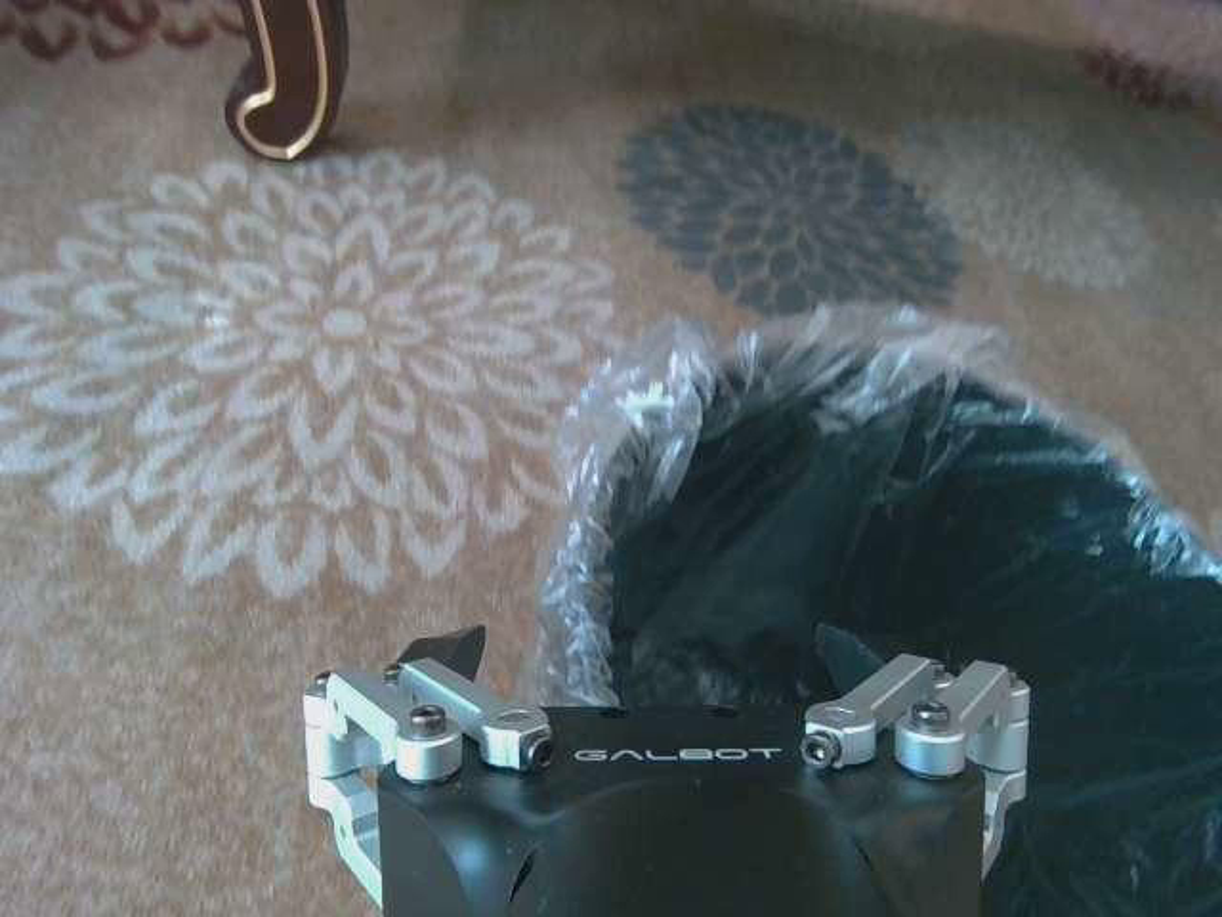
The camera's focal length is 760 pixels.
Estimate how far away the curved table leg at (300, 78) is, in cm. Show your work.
Actual size ≈ 8.3 cm
Edges: (243, 70), (343, 85)
Size in pixels = sqrt((343 - 243)^2 + (85 - 70)^2) = 101 px
Depth = focal length * actual size / size in pixels = 760 * 8.3 / 101 = 62.5 cm
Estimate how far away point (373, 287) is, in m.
0.59
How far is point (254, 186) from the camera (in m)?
0.62
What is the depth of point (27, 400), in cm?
46.7
